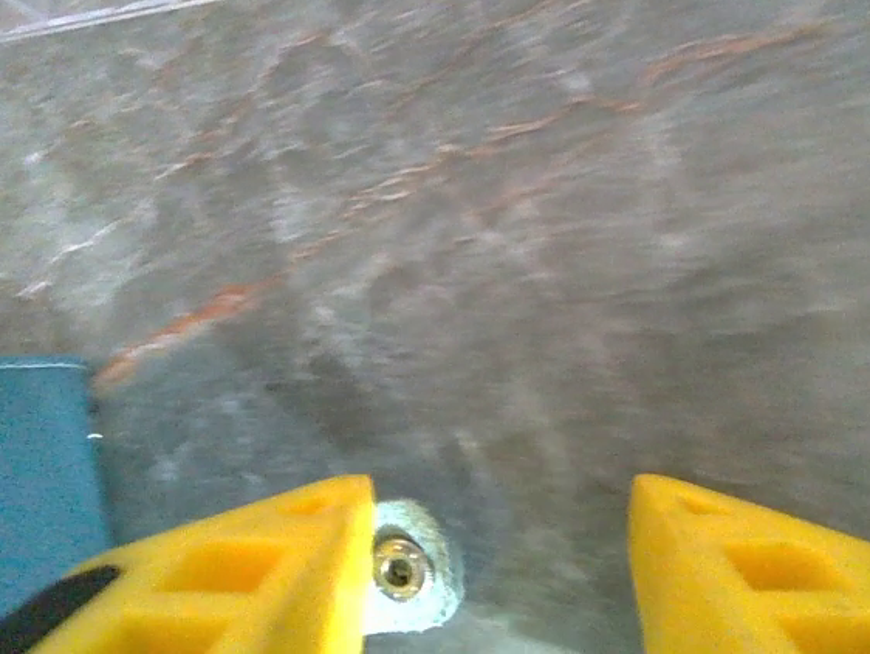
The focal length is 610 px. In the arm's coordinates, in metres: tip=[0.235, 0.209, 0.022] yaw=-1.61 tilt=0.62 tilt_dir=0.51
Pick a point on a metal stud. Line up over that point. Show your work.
Metal stud: at (400, 569)
Where the gripper would land: (522, 489)
Offset right in the picture ≈ -0.021 m
Offset up in the picture ≈ -0.016 m
Picture right, in the arm's axes = (cos(yaw), sin(yaw)) = (cos(-1.61), sin(-1.61)) = (-0.039, -0.999)
Picture up, in the arm's axes = (-sin(yaw), cos(yaw)) = (0.999, -0.039)
Move = offset right * picture right + offset up * picture up = -0.021 * (-0.039, -0.999) + (-0.016) * (0.999, -0.039) = (-0.015, 0.022) m
New position = tip + move = (0.235, 0.209) + (-0.015, 0.022) = (0.220, 0.231) m
Distance to move = sqrt((-0.015)^2 + 0.022^2) = 0.027 m
Lined up before the move (within 0.02 m)? 0.027 >= 0.02, so no
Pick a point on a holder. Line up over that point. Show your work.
Holder: at (39, 470)
Where the gripper would land: (522, 489)
Offset right in the picture ≈ -0.098 m
Offset up in the picture ≈ -0.003 m
Picture right, in the arm's axes = (cos(yaw), sin(yaw)) = (cos(-1.61), sin(-1.61)) = (-0.039, -0.999)
Picture up, in the arm's axes = (-sin(yaw), cos(yaw)) = (0.999, -0.039)
Move = offset right * picture right + offset up * picture up = -0.098 * (-0.039, -0.999) + (-0.003) * (0.999, -0.039) = (0.001, 0.098) m
New position = tip + move = (0.235, 0.209) + (0.001, 0.098) = (0.236, 0.307) m
Distance to move = sqrt(0.001^2 + 0.098^2) = 0.098 m
Lined up before the move (within 0.02 m)? 0.098 >= 0.02, so no
